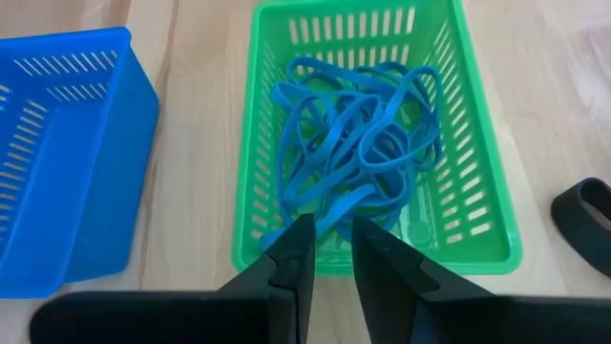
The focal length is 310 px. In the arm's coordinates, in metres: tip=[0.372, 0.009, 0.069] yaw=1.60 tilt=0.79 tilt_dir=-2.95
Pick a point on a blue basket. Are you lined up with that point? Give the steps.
Blue basket: pixel (79, 103)
Spot straight below the gripper: (346, 255)
Offset right in the picture ≈ -0.198 m
Offset up in the picture ≈ 0.117 m
Picture right, in the arm's axes = (cos(yaw), sin(yaw)) = (cos(1.60), sin(1.60)) = (-0.029, 1.000)
Picture up, in the arm's axes = (-sin(yaw), cos(yaw)) = (-1.000, -0.029)
Move = offset right × picture right + offset up × picture up = -0.198 × (-0.029, 1.000) + 0.117 × (-1.000, -0.029) = (-0.111, -0.201) m
Target = tip + move = (0.372, 0.009) + (-0.111, -0.201) = (0.261, -0.192) m
Distance to move = √((-0.111)² + (-0.201)²) = 0.230 m
Lined up (within 0.02 m)? 0.230 ≥ 0.02, so no
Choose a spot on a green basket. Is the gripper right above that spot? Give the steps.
Green basket: pixel (357, 32)
Spot straight below the gripper: (346, 255)
Offset right in the picture ≈ 0.015 m
Offset up in the picture ≈ 0.129 m
Picture right, in the arm's axes = (cos(yaw), sin(yaw)) = (cos(1.60), sin(1.60)) = (-0.029, 1.000)
Picture up, in the arm's axes = (-sin(yaw), cos(yaw)) = (-1.000, -0.029)
Move = offset right × picture right + offset up × picture up = 0.015 × (-0.029, 1.000) + 0.129 × (-1.000, -0.029) = (-0.129, 0.011) m
Target = tip + move = (0.372, 0.009) + (-0.129, 0.011) = (0.243, 0.020) m
Distance to move = √((-0.129)² + 0.011²) = 0.129 m
Lined up (within 0.02 m)? 0.129 ≥ 0.02, so no
